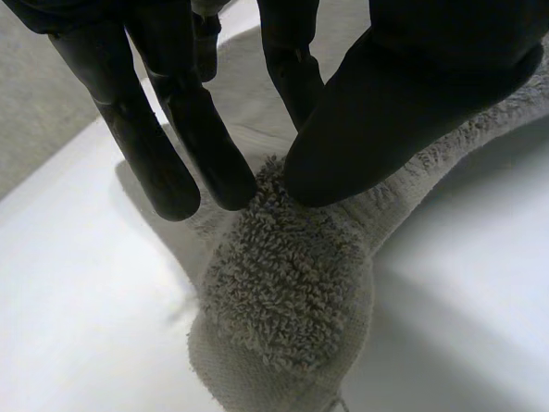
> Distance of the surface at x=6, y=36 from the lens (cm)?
56cm, roughly.
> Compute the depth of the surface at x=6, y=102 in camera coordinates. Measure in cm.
Estimated at 59cm.
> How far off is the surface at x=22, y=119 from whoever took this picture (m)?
About 0.60m from the camera.
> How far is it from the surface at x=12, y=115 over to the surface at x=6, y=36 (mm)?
Close to 118mm.
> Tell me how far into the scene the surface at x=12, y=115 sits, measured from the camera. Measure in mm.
About 596mm.
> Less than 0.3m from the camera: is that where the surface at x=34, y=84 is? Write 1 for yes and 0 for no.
0
